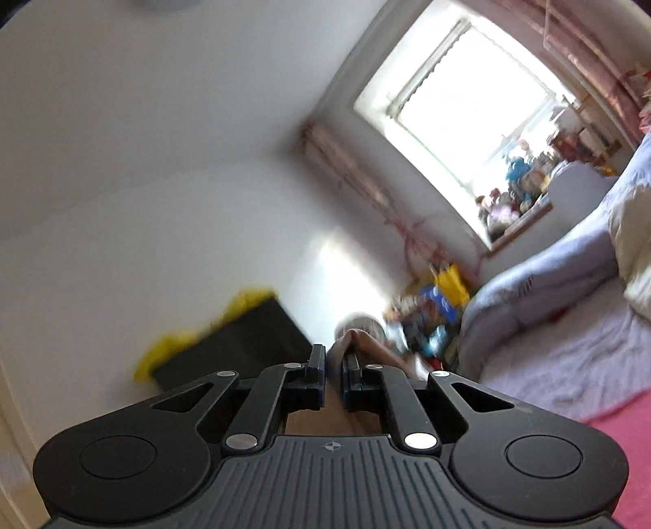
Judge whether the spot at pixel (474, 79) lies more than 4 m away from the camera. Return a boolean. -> False
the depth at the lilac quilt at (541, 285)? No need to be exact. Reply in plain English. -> In camera coordinates, the lilac quilt at (541, 285) has a depth of 0.9 m.
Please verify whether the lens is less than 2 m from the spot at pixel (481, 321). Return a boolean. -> True
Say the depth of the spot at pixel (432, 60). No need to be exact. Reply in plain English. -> From the viewpoint of this photo, the spot at pixel (432, 60) is 2.2 m away.
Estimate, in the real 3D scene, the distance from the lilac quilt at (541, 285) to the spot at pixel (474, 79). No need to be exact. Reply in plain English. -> In the real scene, the lilac quilt at (541, 285) and the spot at pixel (474, 79) are separated by 2.4 m, point to point.
